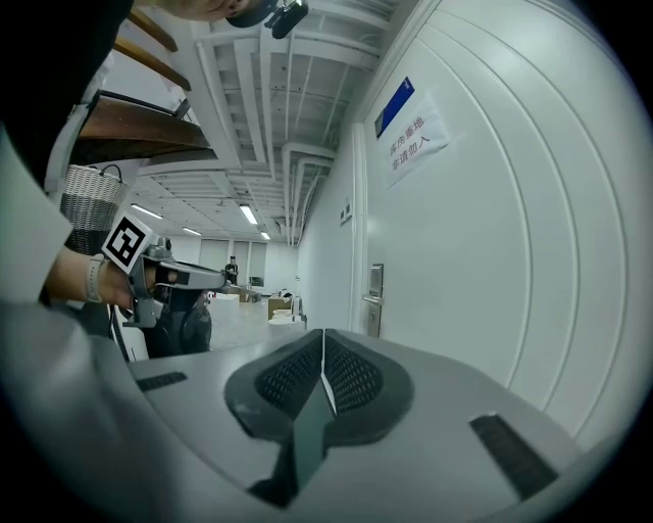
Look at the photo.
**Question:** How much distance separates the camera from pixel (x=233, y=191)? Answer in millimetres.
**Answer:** Approx. 2564 millimetres

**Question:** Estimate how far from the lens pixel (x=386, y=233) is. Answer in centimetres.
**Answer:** Approx. 54.8 centimetres

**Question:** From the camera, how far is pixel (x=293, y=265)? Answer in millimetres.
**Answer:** Approx. 4164 millimetres

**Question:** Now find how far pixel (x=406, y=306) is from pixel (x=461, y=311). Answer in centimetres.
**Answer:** Approx. 17.8 centimetres

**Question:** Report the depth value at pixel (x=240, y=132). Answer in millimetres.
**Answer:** Approx. 1277 millimetres

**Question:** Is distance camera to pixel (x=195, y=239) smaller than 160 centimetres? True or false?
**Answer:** False

